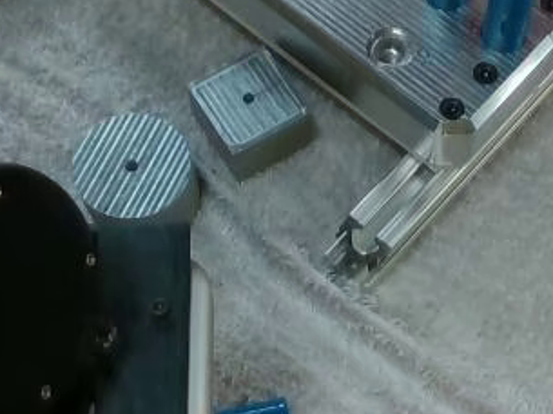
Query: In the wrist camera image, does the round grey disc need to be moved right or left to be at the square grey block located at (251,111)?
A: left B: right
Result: B
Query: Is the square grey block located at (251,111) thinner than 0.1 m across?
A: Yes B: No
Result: A
